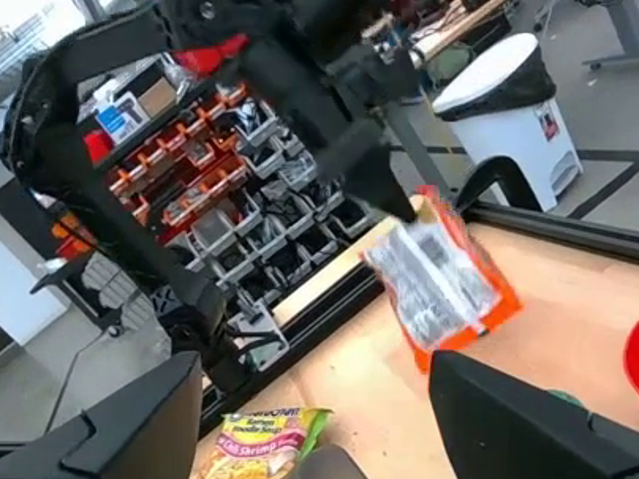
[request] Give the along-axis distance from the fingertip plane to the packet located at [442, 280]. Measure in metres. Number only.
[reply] 0.335
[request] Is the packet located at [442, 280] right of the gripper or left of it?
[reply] right
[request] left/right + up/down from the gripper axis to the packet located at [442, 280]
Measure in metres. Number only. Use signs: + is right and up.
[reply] [0.147, -0.103]
